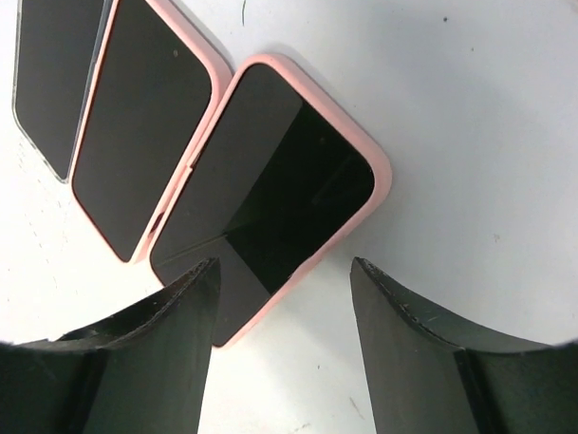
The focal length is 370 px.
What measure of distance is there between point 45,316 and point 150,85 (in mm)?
319

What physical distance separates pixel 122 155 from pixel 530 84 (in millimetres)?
188

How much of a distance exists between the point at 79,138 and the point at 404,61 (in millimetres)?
195

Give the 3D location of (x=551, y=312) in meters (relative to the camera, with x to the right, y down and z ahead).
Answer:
(0.085, 0.031, 0.118)

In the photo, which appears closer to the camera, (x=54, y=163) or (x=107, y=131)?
(x=107, y=131)

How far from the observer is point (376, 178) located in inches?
5.14

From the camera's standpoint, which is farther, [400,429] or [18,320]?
[18,320]

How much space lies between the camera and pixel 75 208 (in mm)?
272

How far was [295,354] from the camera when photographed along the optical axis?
18.9 cm

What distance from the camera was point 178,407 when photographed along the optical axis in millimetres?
94

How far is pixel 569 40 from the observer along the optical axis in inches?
3.86

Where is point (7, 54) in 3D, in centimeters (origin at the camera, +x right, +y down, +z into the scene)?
(-19.9, -11.4, 26.1)

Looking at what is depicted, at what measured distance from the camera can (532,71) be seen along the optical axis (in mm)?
104

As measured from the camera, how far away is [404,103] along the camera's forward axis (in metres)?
0.125

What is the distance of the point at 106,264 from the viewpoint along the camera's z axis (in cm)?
27.1

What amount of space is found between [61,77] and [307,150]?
0.561 ft

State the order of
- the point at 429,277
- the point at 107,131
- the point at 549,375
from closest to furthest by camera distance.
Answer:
the point at 549,375 → the point at 429,277 → the point at 107,131

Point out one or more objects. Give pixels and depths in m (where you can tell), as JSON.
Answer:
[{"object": "red-cased phone", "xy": [141, 126], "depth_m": 0.188}, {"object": "clear-cased phone", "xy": [56, 79]}, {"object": "pink-cased phone", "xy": [265, 174], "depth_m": 0.155}]
